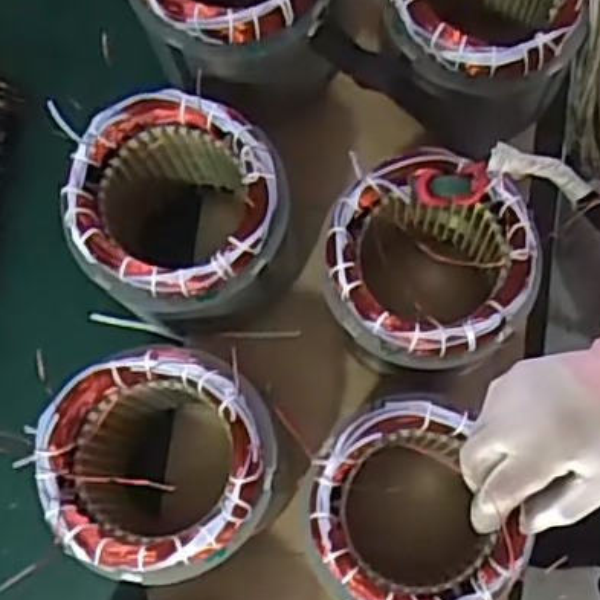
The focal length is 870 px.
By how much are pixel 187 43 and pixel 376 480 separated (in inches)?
14.34

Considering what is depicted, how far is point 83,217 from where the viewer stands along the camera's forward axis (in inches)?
24.01

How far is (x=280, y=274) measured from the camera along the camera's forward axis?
74.7 centimetres

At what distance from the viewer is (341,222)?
0.599 meters

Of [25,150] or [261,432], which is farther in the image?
[25,150]

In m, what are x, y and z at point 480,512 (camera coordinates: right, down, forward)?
(0.108, 0.127, 0.510)

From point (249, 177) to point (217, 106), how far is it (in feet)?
0.215

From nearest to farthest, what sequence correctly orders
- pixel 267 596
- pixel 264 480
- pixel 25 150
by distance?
pixel 264 480, pixel 267 596, pixel 25 150

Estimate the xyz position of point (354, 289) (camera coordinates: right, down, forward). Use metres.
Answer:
(0.037, -0.007, 0.583)

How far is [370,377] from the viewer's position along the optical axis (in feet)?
2.364

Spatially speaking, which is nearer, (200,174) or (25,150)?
(200,174)

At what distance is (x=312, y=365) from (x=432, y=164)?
221mm

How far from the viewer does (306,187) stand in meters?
0.762

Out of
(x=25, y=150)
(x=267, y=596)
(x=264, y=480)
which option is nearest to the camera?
(x=264, y=480)

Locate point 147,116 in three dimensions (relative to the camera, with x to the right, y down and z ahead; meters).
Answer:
(-0.103, -0.125, 0.623)

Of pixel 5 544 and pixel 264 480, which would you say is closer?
pixel 264 480

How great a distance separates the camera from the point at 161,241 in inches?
32.45

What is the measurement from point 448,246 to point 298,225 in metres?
0.129

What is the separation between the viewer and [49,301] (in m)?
0.765

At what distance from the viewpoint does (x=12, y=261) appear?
0.786 m

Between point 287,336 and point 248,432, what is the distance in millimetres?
191

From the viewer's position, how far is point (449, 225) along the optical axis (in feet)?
2.290

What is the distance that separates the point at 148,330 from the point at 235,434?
0.722 ft
